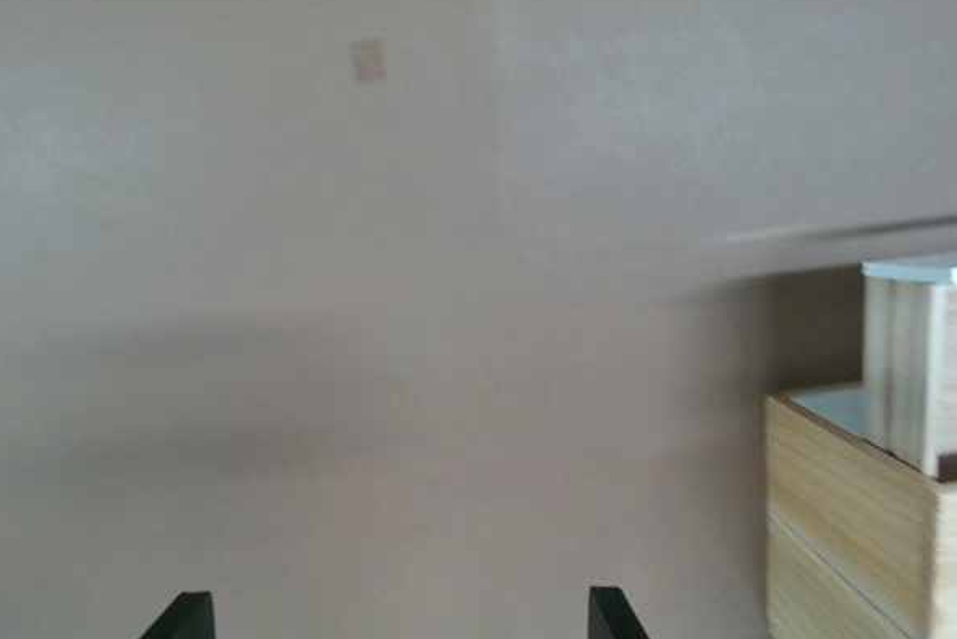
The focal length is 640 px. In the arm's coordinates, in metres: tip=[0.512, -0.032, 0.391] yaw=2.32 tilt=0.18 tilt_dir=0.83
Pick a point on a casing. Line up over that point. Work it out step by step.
Casing: pixel (848, 535)
Where the gripper would land: (424, 314)
Gap right in the picture ≈ 0.316 m
Gap up in the picture ≈ -0.153 m
Picture right, in the arm's axes = (cos(yaw), sin(yaw)) = (cos(2.32), sin(2.32)) = (-0.681, 0.732)
Picture up, in the arm's axes = (-sin(yaw), cos(yaw)) = (-0.732, -0.681)
Move = gap right * picture right + gap up * picture up = 0.316 * (-0.681, 0.732) + (-0.153) * (-0.732, -0.681) = (-0.103, 0.336) m
Goal = tip + move = (0.512, -0.032) + (-0.103, 0.336) = (0.409, 0.304) m
Distance to move = sqrt((-0.103)^2 + 0.336^2) = 0.351 m
Already lined up (within 0.02 m)? 0.351 >= 0.02, so no
